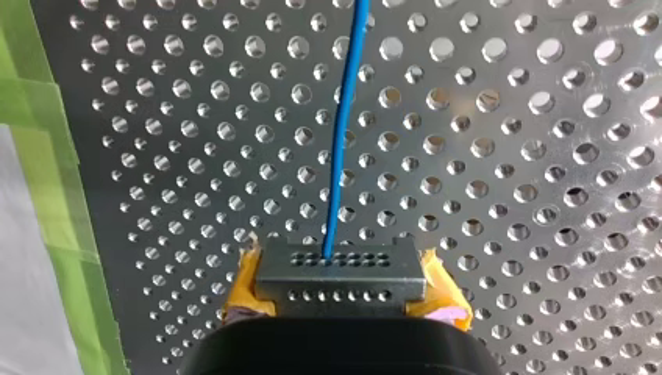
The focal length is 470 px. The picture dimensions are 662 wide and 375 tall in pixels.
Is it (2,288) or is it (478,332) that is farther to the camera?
(2,288)

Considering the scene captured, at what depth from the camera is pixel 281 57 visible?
8.09 inches

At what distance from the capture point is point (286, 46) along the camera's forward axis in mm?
203

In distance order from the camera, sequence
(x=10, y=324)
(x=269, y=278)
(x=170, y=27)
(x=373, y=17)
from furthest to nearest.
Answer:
(x=10, y=324) > (x=170, y=27) > (x=373, y=17) > (x=269, y=278)

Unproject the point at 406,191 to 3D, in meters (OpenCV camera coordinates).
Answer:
(0.034, -0.004, 0.220)

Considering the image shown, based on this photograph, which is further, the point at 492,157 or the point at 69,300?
the point at 69,300

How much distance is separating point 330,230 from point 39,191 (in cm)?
23.5

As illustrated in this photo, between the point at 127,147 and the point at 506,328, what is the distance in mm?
220

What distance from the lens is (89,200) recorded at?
0.28 metres

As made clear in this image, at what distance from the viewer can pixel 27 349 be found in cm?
37.6

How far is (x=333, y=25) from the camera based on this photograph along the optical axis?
0.636ft

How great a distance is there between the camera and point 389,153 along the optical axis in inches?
8.40

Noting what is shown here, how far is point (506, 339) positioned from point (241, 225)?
5.97 inches

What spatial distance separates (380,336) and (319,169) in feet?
0.50

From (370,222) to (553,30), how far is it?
0.370 feet

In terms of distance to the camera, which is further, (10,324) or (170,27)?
(10,324)

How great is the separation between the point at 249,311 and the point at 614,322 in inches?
7.53

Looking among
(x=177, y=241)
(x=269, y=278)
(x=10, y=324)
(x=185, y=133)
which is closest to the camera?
(x=269, y=278)

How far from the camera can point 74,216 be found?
28.5cm

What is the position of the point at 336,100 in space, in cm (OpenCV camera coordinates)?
(0.2, -4.4, 20.8)

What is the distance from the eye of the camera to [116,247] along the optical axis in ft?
0.94

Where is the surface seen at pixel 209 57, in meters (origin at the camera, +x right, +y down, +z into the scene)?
(-0.056, -0.065, 0.214)

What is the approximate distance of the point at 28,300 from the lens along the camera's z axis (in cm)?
34.3
